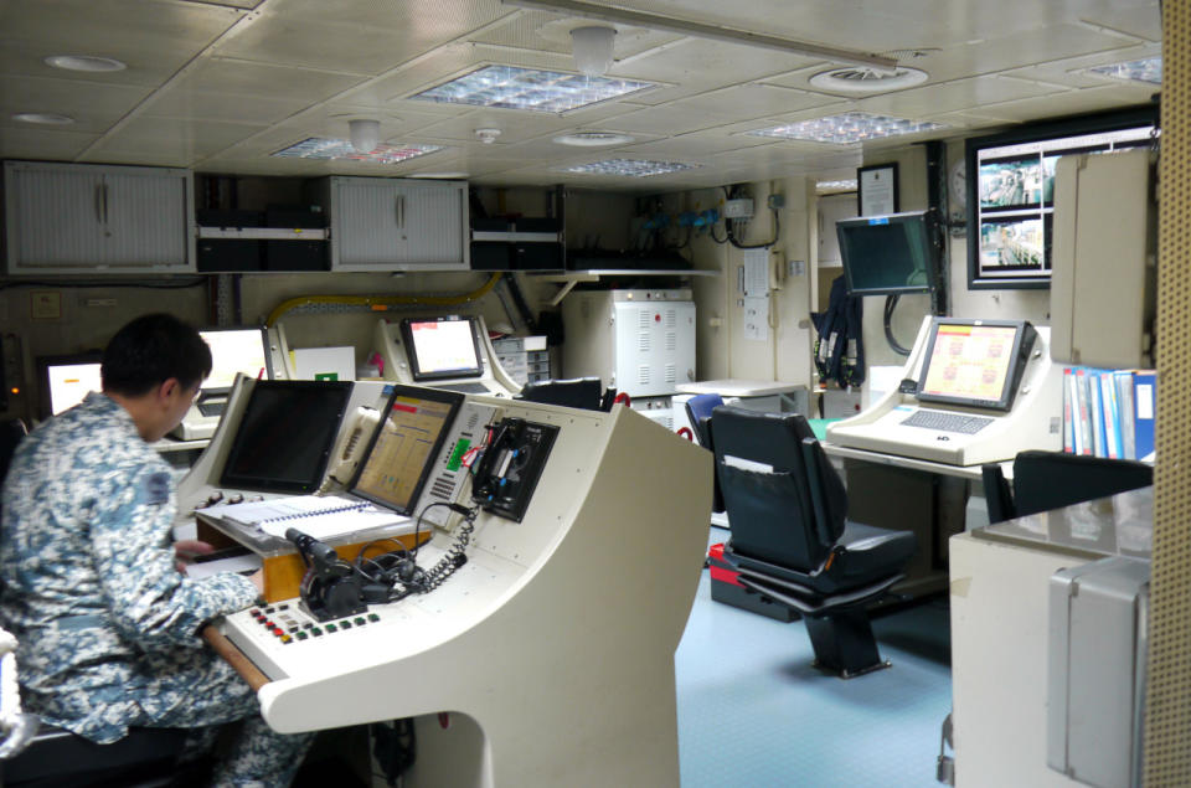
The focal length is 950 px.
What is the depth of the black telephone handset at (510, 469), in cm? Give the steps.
Endpoints: (527, 420), (489, 513)
Real size ≈ 23.4 cm
Size in pixels = √((527 − 489)² + (513 − 420)²) = 100 px
Distance from the camera = focal length × real size ÷ size in pixels = 950 × 23.4 ÷ 100 = 222.3 cm
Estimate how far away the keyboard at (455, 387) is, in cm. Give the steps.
Endpoints: (428, 386), (486, 386)
Real size ≈ 35.8 cm
Size in pixels = 486 − 428 = 58 px
Distance from the camera = focal length × real size ÷ size in pixels = 950 × 35.8 ÷ 58 = 586.4 cm
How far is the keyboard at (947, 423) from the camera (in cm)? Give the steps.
Endpoints: (900, 423), (993, 419)
Real size ≈ 38.7 cm
Size in pixels = √((993 − 900)² + (423 − 419)²) = 93 px
Distance from the camera = focal length × real size ÷ size in pixels = 950 × 38.7 ÷ 93 = 395.3 cm
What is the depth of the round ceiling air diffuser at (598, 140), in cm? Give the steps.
Endpoints: (553, 139), (634, 139)
Real size ≈ 37.3 cm
Size in pixels = 634 − 553 = 81 px
Distance from the camera = focal length × real size ÷ size in pixels = 950 × 37.3 ÷ 81 = 437.5 cm
